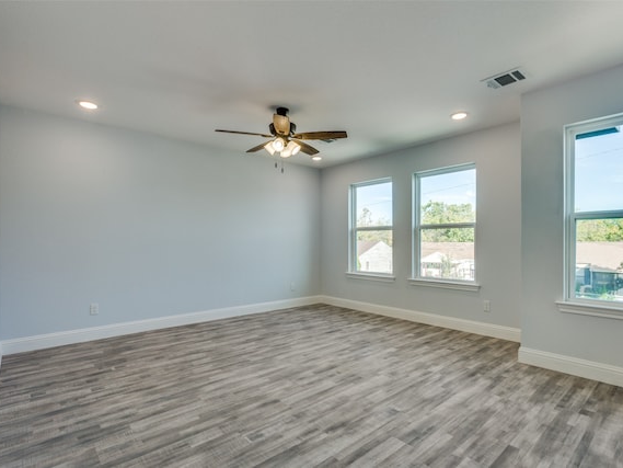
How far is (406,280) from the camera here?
209 inches

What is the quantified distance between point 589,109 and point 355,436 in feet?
10.9

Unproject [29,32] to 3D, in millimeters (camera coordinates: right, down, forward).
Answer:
(-1966, -1404, 2421)

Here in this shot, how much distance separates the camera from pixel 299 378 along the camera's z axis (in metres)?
3.03

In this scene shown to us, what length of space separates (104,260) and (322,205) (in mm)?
3839

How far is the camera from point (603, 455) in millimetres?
1937

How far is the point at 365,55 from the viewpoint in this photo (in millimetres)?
2674

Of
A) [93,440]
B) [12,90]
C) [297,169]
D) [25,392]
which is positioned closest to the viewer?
[93,440]

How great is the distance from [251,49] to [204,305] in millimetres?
3768

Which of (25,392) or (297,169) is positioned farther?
(297,169)

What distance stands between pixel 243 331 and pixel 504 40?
415cm

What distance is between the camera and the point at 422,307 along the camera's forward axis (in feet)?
16.7

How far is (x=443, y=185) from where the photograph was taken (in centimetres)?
495

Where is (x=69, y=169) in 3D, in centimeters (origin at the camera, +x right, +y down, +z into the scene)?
(-289, -77, 414)

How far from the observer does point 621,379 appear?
279 cm

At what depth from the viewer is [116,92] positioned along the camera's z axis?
340cm

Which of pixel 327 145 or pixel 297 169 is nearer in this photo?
pixel 327 145

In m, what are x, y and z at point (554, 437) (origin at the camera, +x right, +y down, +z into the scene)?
(1.52, 1.27, 2.11)

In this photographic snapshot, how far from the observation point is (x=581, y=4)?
2.10 metres

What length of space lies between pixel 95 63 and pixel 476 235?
4535mm

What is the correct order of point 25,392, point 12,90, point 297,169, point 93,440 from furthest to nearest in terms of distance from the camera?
point 297,169
point 12,90
point 25,392
point 93,440

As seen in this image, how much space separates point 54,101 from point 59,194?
1.06 meters

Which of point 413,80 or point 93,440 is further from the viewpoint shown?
point 413,80
